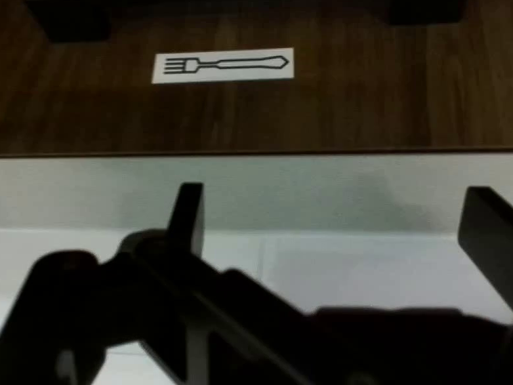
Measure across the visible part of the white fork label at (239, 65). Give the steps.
True size ≈ 7.1 cm
Edge pixels: (153, 69), (294, 63)
Apparent size = √((294 − 153)² + (69 − 63)²) = 141 px
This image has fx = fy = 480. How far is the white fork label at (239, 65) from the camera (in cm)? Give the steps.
Distance from the camera = focal length × true size / apparent size = 480 × 7.1 / 141 = 24.2 cm
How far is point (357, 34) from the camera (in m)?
0.238
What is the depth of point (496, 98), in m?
0.208
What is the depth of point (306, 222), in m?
0.193
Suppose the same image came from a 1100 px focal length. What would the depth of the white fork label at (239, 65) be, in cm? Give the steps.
Distance from the camera = focal length × true size / apparent size = 1100 × 7.1 / 141 = 55.4 cm
